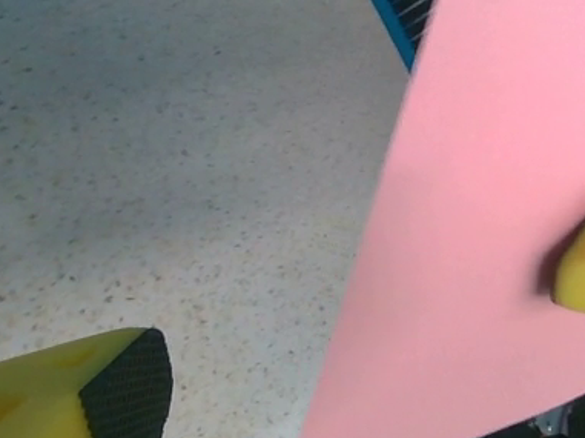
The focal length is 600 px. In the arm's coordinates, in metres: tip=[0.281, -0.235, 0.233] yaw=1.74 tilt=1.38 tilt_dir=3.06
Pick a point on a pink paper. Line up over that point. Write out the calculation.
Pink paper: pixel (525, 117)
Spot straight below the gripper: below the image
Offset right in the image ≈ 0.021 m
Offset up in the image ≈ 0.056 m
Image right, in the arm's axes = (cos(yaw), sin(yaw)) = (cos(1.74), sin(1.74)) = (-0.168, 0.986)
Image up, in the arm's axes = (-sin(yaw), cos(yaw)) = (-0.986, -0.168)
Move = offset right * image right + offset up * image up = 0.021 * (-0.168, 0.986) + 0.056 * (-0.986, -0.168) = (-0.059, 0.011) m
Goal = tip + move = (0.281, -0.235) + (-0.059, 0.011) = (0.222, -0.224) m
Distance to move = sqrt((-0.059)^2 + 0.011^2) = 0.060 m
Lined up before the move (within 0.02 m)? 0.060 >= 0.02, so no
